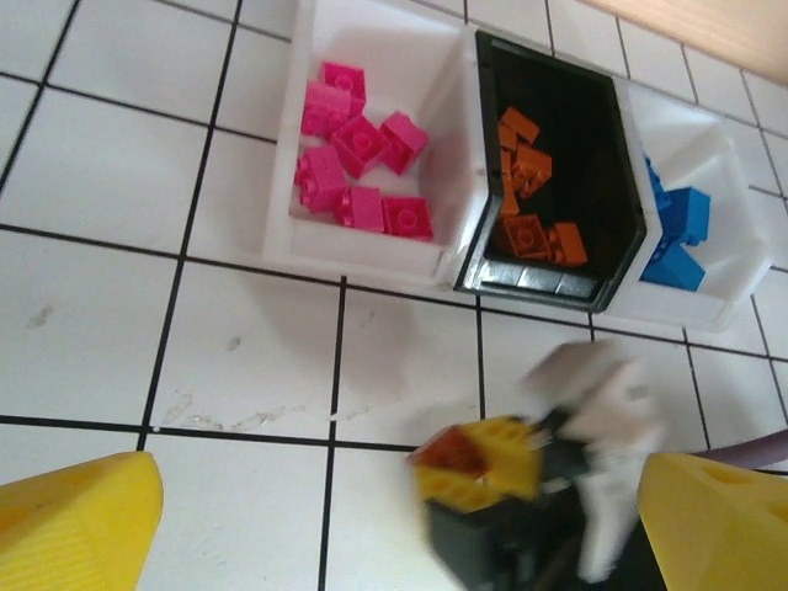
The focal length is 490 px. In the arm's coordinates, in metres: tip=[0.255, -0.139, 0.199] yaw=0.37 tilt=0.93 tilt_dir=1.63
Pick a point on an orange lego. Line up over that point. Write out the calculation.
Orange lego: pixel (518, 234)
Spot straight below the gripper: (262, 495)
Offset right in the image: about 0.163 m
Offset up in the image: about 0.179 m
Image right, in the arm's axes = (cos(yaw), sin(yaw)) = (cos(0.37), sin(0.37)) = (0.932, 0.362)
Image up, in the arm's axes = (-sin(yaw), cos(yaw)) = (-0.362, 0.932)
Move = offset right * image right + offset up * image up = 0.163 * (0.932, 0.362) + 0.179 * (-0.362, 0.932) = (0.087, 0.226) m
Goal = tip + move = (0.255, -0.139) + (0.087, 0.226) = (0.342, 0.087) m
Distance to move = sqrt(0.087^2 + 0.226^2) = 0.242 m
Already lined up (within 0.02 m)? 0.242 >= 0.02, so no
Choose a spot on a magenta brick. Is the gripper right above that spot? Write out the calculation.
Magenta brick: pixel (406, 138)
Spot straight below the gripper: (262, 495)
Offset right in the image: about 0.070 m
Offset up in the image: about 0.231 m
Image right, in the arm's axes = (cos(yaw), sin(yaw)) = (cos(0.37), sin(0.37)) = (0.932, 0.362)
Image up, in the arm's axes = (-sin(yaw), cos(yaw)) = (-0.362, 0.932)
Move = offset right * image right + offset up * image up = 0.070 * (0.932, 0.362) + 0.231 * (-0.362, 0.932) = (-0.018, 0.241) m
Goal = tip + move = (0.255, -0.139) + (-0.018, 0.241) = (0.237, 0.102) m
Distance to move = sqrt((-0.018)^2 + 0.241^2) = 0.242 m
Lined up (within 0.02 m)? 0.242 >= 0.02, so no
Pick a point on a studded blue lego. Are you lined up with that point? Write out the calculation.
Studded blue lego: pixel (677, 270)
Spot straight below the gripper: (262, 495)
Offset right in the image: about 0.302 m
Offset up in the image: about 0.168 m
Image right, in the arm's axes = (cos(yaw), sin(yaw)) = (cos(0.37), sin(0.37)) = (0.932, 0.362)
Image up, in the arm's axes = (-sin(yaw), cos(yaw)) = (-0.362, 0.932)
Move = offset right * image right + offset up * image up = 0.302 * (0.932, 0.362) + 0.168 * (-0.362, 0.932) = (0.221, 0.266) m
Goal = tip + move = (0.255, -0.139) + (0.221, 0.266) = (0.476, 0.127) m
Distance to move = sqrt(0.221^2 + 0.266^2) = 0.346 m
Lined up (within 0.02 m)? 0.346 >= 0.02, so no
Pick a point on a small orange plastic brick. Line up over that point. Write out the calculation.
Small orange plastic brick: pixel (512, 117)
Spot straight below the gripper: (262, 495)
Offset right in the image: about 0.161 m
Offset up in the image: about 0.279 m
Image right, in the arm's axes = (cos(yaw), sin(yaw)) = (cos(0.37), sin(0.37)) = (0.932, 0.362)
Image up, in the arm's axes = (-sin(yaw), cos(yaw)) = (-0.362, 0.932)
Move = offset right * image right + offset up * image up = 0.161 * (0.932, 0.362) + 0.279 * (-0.362, 0.932) = (0.049, 0.318) m
Goal = tip + move = (0.255, -0.139) + (0.049, 0.318) = (0.304, 0.179) m
Distance to move = sqrt(0.049^2 + 0.318^2) = 0.322 m
Already lined up (within 0.02 m)? 0.322 >= 0.02, so no
